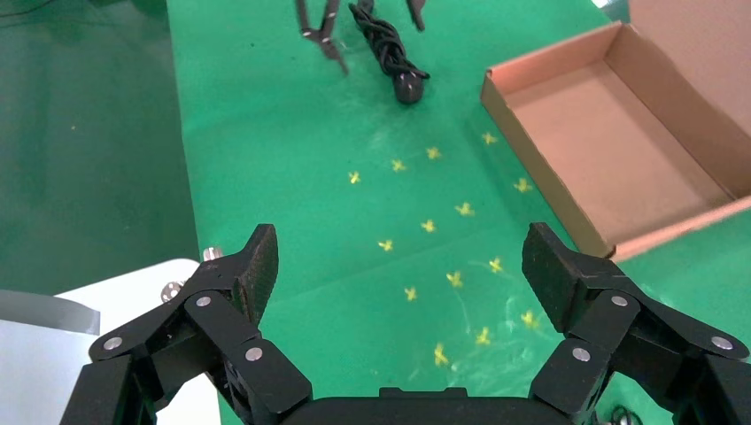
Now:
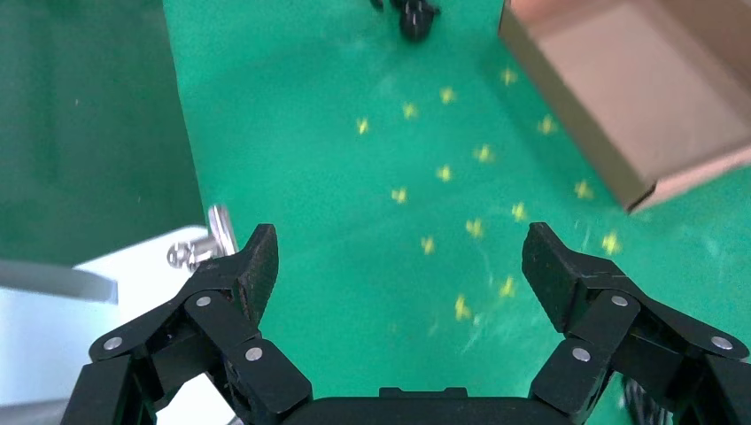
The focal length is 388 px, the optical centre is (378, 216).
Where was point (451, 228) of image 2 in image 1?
[433, 278]
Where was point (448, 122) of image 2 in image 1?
[433, 178]
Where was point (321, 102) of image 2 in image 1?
[316, 153]
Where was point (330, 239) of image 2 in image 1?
[319, 284]
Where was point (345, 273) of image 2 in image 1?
[332, 317]
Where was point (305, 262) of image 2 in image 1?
[294, 305]
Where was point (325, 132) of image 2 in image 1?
[319, 181]
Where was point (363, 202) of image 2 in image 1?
[352, 249]
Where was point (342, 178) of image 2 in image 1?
[333, 226]
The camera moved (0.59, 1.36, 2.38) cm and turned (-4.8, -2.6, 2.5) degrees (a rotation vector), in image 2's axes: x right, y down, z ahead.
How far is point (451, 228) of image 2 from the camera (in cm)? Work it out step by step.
Match in image 1: (433, 278)
Lens distortion: small
With the camera's turn undone = (433, 278) rotated by (4.8, 2.6, -2.5) degrees = (452, 243)
Disparity in y = 243 - 228 = 15 px
Pixels from centre = 243 - 216 = 27 px
Depth = (focal length * move down - pixels from centre * move ahead) / disparity = (388 * 1.36 - 27 * 2.38) / 15 = (527.68 - 64.26) / 15 = 463.42 / 15 = 30.9 cm
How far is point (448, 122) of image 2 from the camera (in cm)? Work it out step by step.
Match in image 1: (433, 178)
Lens distortion: small
With the camera's turn undone = (433, 178) rotated by (4.8, 2.6, -2.5) degrees = (449, 142)
Disparity in y = 142 - 122 = 20 px
Pixels from centre = 142 - 216 = -74 px
Depth = (focal length * move down - pixels from centre * move ahead) / disparity = (388 * 1.36 - (-74) * 2.38) / 20 = (527.68 - (-176.12)) / 20 = 703.8 / 20 = 35.2 cm
